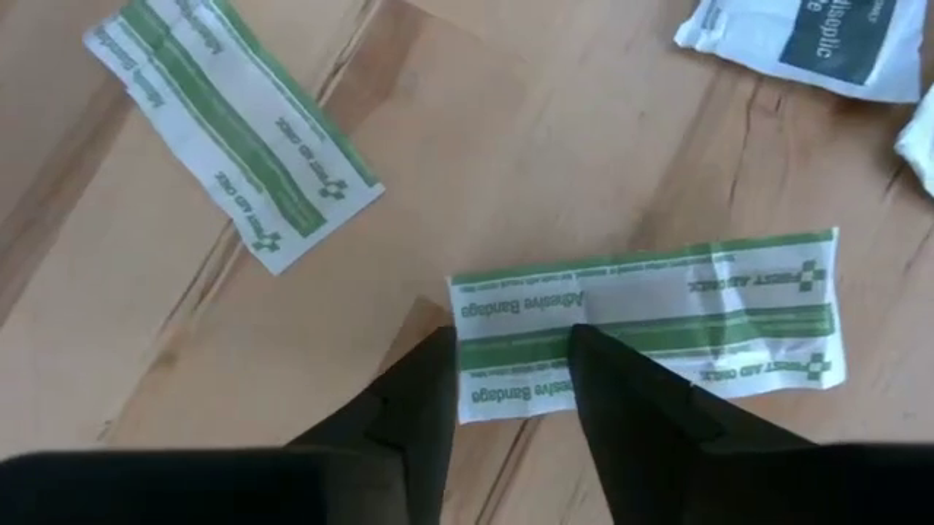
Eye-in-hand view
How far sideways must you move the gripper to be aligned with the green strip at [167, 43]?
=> 7.1 centimetres to the left.
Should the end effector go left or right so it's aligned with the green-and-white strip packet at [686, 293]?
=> Right.
